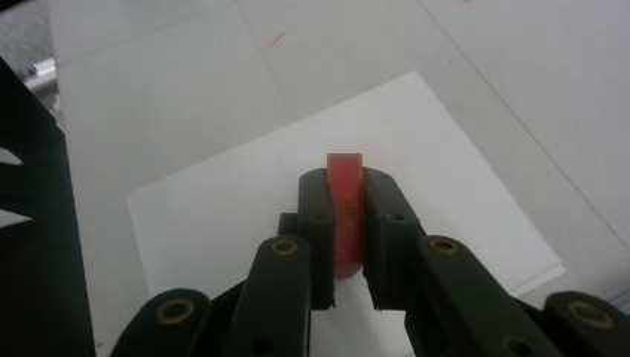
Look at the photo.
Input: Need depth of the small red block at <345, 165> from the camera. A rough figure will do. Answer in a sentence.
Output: The small red block at <345, 165> sits 10 centimetres from the camera.
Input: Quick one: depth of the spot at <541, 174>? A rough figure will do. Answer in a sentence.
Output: From the viewpoint of this photo, the spot at <541, 174> is 14 centimetres away.
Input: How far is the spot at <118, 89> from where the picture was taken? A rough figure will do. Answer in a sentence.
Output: The estimated depth of the spot at <118, 89> from the camera is 17 centimetres.
